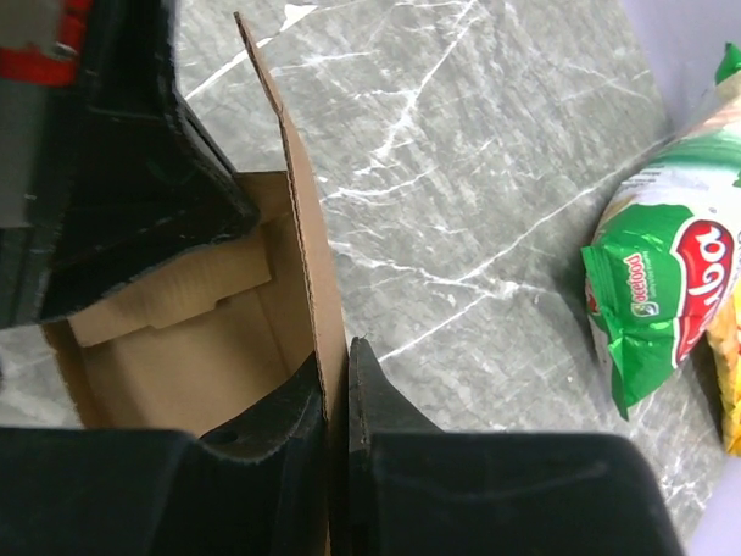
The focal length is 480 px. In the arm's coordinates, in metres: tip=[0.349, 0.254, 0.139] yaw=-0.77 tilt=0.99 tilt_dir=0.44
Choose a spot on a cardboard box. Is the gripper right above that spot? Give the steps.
Cardboard box: pixel (184, 348)
Spot straight below the gripper: (243, 328)
Error right in the picture ≈ -0.030 m
Error up in the picture ≈ -0.009 m
Picture right, in the arm's axes = (cos(yaw), sin(yaw)) = (cos(-0.77), sin(-0.77)) = (0.718, -0.696)
Picture up, in the arm's axes = (-sin(yaw), cos(yaw)) = (0.696, 0.718)
Move = error right * picture right + error up * picture up = -0.030 * (0.718, -0.696) + (-0.009) * (0.696, 0.718) = (-0.028, 0.014) m
Goal = tip + move = (0.349, 0.254) + (-0.028, 0.014) = (0.321, 0.268) m
Distance to move = sqrt((-0.028)^2 + 0.014^2) = 0.031 m
Lined up (within 0.02 m)? 0.031 >= 0.02, so no
